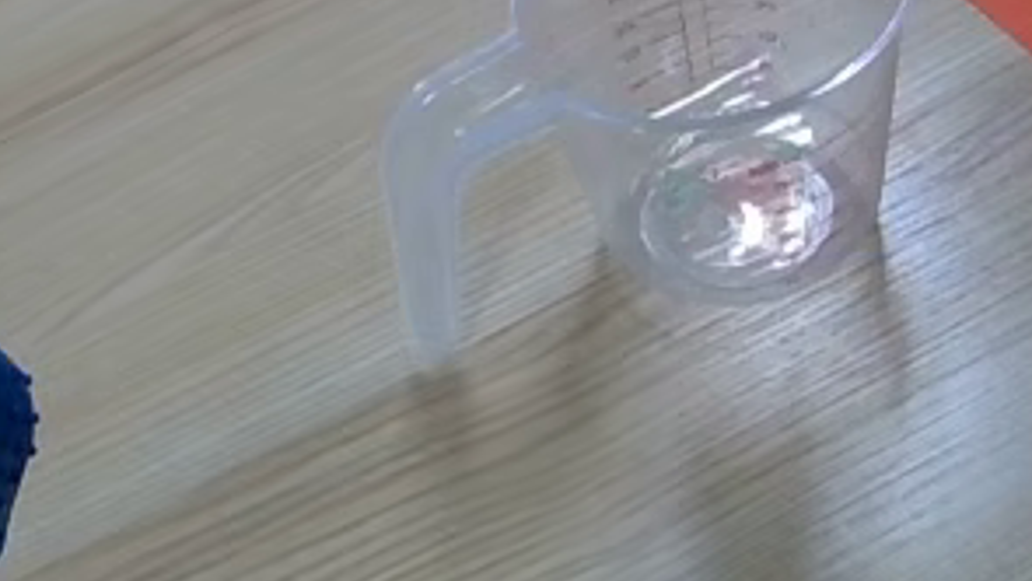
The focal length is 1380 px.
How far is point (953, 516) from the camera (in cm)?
31.4
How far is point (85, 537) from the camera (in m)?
0.367
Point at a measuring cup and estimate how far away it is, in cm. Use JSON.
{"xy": [708, 12], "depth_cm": 36.5}
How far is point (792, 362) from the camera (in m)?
0.348
